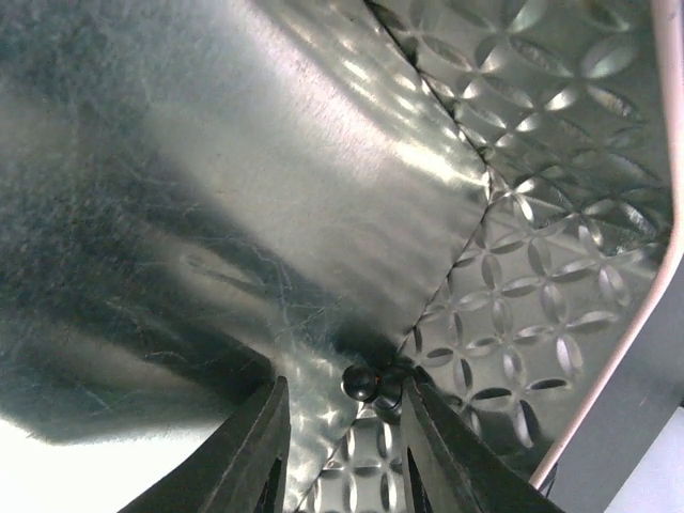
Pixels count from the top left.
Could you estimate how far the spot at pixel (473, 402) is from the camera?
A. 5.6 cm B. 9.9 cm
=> B. 9.9 cm
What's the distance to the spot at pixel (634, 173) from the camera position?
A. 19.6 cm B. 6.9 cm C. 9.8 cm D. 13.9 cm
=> B. 6.9 cm
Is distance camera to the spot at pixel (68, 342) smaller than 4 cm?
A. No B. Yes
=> A. No
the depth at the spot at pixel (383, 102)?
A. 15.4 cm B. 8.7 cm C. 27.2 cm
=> B. 8.7 cm
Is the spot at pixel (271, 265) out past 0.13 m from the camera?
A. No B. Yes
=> A. No
